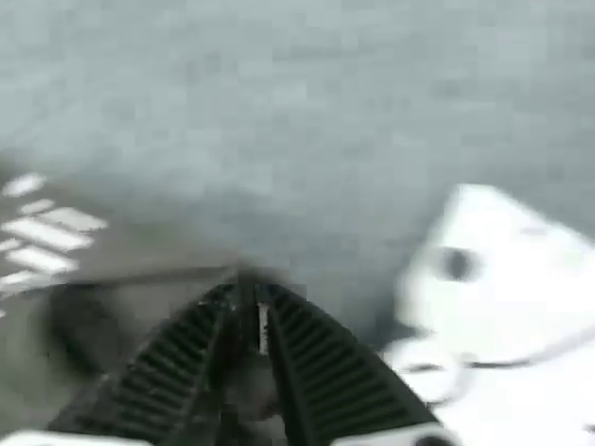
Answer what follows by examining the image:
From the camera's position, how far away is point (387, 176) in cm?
14.6

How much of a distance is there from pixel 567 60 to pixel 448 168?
4.3cm

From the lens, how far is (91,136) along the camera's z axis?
0.137 m

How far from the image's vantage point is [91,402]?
8.6cm

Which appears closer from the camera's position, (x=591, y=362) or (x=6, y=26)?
(x=6, y=26)

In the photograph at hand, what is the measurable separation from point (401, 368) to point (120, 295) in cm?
8.7

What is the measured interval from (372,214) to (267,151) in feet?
0.122

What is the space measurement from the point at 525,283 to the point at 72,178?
5.31 inches

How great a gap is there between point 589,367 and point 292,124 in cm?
11.6

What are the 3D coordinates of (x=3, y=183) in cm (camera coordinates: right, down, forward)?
(-8.3, -1.1, 13.7)

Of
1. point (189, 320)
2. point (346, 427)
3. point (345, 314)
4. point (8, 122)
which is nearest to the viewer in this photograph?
point (346, 427)

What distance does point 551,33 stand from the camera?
0.447ft

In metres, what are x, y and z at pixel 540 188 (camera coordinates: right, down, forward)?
(0.073, -0.010, 0.150)

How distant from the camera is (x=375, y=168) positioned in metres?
0.145

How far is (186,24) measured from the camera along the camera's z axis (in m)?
0.130

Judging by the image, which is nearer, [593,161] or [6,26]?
[6,26]

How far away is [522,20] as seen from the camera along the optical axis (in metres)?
0.135

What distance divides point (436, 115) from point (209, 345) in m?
0.090

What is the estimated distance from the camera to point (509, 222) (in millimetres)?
140

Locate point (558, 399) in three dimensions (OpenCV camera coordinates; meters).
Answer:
(0.081, 0.055, 0.153)

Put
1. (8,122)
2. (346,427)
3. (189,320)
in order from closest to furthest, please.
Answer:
(346,427) → (189,320) → (8,122)

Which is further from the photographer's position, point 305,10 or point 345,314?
point 345,314

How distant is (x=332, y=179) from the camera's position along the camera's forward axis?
14.5 cm
